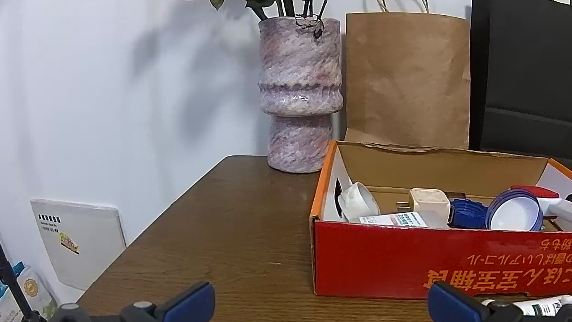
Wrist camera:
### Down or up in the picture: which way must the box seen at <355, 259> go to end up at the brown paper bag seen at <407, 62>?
up

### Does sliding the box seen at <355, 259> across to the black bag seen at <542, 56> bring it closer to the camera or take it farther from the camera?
farther

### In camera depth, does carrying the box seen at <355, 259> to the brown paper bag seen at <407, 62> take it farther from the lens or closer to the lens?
farther

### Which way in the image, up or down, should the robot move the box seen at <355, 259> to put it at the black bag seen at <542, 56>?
up

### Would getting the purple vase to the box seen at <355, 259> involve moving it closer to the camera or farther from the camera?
closer

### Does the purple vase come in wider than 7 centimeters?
yep

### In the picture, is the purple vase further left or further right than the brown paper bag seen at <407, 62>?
left

